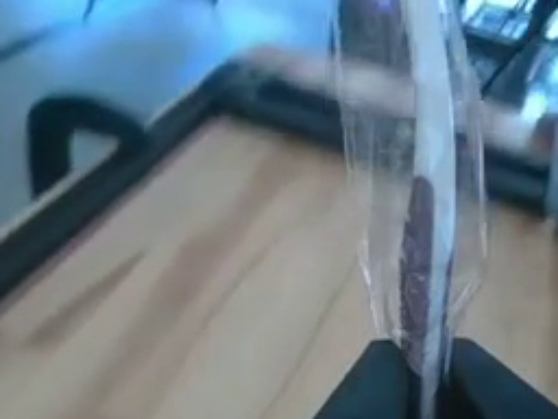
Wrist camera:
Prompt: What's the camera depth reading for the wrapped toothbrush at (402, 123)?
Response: 10.8 cm

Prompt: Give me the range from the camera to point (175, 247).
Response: 49.5 cm

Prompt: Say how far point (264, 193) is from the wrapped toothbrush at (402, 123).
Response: 45.3 cm

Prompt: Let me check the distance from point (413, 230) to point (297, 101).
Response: 56.9 cm

